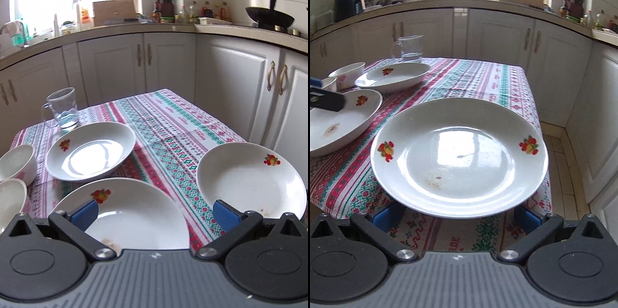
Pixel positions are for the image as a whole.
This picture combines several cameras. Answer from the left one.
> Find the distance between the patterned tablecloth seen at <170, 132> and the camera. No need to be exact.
39 cm
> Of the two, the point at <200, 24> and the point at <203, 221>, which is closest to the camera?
the point at <203, 221>
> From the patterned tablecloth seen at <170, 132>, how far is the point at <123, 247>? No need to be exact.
26 cm
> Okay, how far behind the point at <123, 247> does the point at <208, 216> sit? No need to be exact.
3 cm
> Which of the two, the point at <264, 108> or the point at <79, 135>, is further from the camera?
the point at <264, 108>
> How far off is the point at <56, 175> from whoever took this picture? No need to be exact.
26 cm
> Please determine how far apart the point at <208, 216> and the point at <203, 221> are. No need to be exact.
1 cm
